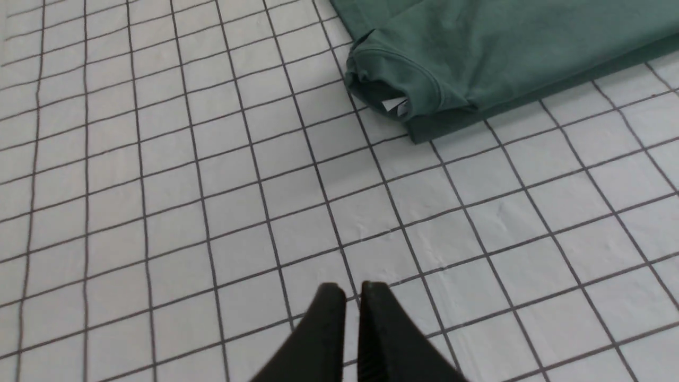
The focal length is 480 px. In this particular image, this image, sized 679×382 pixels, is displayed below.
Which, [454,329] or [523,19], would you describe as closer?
[454,329]

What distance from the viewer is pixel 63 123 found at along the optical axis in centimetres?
44.4

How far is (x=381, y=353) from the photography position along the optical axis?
0.272 ft

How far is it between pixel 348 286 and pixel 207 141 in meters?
0.18

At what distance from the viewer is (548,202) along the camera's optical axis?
1.129 feet

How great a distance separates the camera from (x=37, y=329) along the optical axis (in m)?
0.34

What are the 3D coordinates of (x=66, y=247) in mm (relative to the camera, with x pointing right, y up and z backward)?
(-216, -39, -376)

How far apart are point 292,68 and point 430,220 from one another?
0.20m

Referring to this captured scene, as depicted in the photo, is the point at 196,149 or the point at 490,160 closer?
the point at 490,160

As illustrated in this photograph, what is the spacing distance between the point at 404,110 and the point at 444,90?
33mm

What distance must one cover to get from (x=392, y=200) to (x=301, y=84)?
0.481 ft

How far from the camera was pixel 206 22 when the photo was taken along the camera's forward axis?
1.598 ft

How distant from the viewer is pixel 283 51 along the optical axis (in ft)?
1.49

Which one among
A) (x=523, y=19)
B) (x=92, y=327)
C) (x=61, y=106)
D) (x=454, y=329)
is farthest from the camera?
(x=61, y=106)

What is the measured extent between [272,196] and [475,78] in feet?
0.59

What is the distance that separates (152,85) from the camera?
17.87 inches

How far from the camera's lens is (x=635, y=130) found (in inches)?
14.30

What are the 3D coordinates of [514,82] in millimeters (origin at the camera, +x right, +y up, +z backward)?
(128, 85, -357)

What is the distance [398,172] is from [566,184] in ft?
0.40

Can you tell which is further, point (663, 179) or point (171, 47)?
point (171, 47)

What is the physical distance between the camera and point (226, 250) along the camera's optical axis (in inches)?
14.08

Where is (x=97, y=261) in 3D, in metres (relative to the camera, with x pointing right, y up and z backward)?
(-0.187, -0.049, -0.367)

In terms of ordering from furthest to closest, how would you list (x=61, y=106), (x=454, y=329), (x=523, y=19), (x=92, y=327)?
(x=61, y=106)
(x=523, y=19)
(x=92, y=327)
(x=454, y=329)
